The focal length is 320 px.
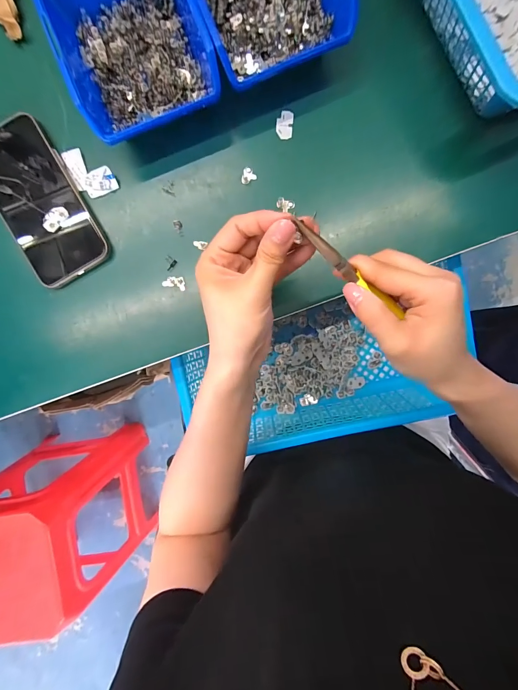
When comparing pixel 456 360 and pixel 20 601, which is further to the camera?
pixel 20 601

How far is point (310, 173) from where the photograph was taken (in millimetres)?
375

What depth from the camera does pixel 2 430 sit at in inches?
44.56

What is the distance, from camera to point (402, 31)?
1.037 ft

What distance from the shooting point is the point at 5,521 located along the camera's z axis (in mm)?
667

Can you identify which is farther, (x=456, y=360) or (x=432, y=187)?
(x=432, y=187)

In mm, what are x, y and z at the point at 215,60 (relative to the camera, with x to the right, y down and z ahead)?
(-36, -233, 266)

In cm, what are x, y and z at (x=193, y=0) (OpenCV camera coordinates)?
(-5.2, -27.5, 25.8)

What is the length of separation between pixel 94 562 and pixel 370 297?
2.968 feet

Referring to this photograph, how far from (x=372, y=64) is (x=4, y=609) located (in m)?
1.124

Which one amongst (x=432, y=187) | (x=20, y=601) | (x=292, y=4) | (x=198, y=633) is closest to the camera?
(x=198, y=633)

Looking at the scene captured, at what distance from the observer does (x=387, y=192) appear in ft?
1.226

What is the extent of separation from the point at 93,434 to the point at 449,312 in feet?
3.808

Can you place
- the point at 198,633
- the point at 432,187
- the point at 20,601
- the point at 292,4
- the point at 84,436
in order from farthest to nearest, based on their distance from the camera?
the point at 84,436 > the point at 20,601 > the point at 432,187 > the point at 292,4 > the point at 198,633

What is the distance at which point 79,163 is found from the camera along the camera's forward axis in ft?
1.072

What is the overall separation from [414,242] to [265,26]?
0.802ft

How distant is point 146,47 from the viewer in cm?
30.8

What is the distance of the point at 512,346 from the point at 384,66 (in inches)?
30.13

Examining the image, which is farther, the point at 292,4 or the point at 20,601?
the point at 20,601

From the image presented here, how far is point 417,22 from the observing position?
312 mm

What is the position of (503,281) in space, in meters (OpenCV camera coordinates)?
(0.822, -0.215, 1.089)

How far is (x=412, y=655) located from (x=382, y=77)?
463mm

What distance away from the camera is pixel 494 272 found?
1.074m
